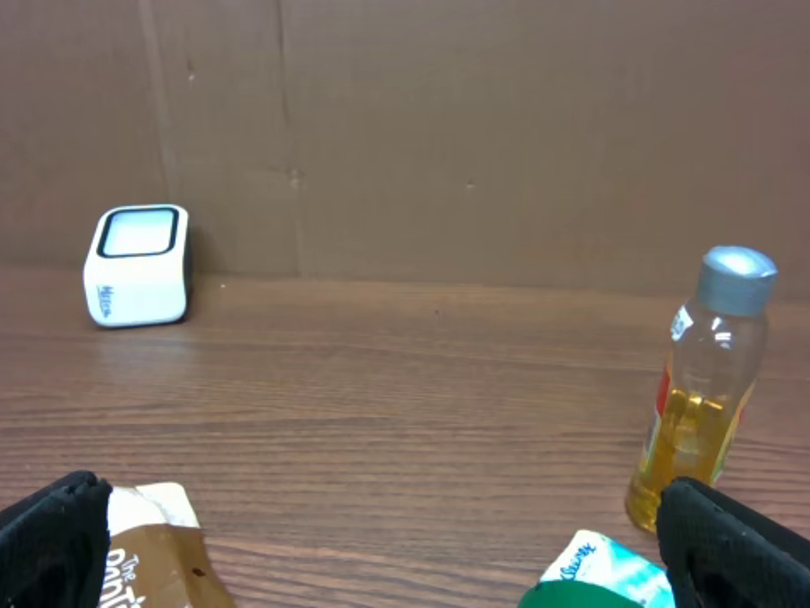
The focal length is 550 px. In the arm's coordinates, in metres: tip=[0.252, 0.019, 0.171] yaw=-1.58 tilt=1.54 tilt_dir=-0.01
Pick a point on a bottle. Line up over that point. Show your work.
Bottle: pixel (718, 323)
Where the gripper would land: below the image
Offset right in the image ≈ 0.156 m
Offset up in the image ≈ 0.163 m
Image right, in the arm's axes = (cos(yaw), sin(yaw)) = (cos(-1.58), sin(-1.58)) = (-0.009, -1.000)
Image up, in the arm's axes = (-sin(yaw), cos(yaw)) = (1.000, -0.009)
Move = offset right * image right + offset up * image up = 0.156 * (-0.009, -1.000) + 0.163 * (1.000, -0.009) = (0.162, -0.157) m
New position = tip + move = (0.252, 0.019) + (0.162, -0.157) = (0.414, -0.138) m
Distance to move = sqrt(0.162^2 + (-0.157)^2) = 0.226 m
Lined up before moving (within 0.02 m)? 0.226 >= 0.02, so no
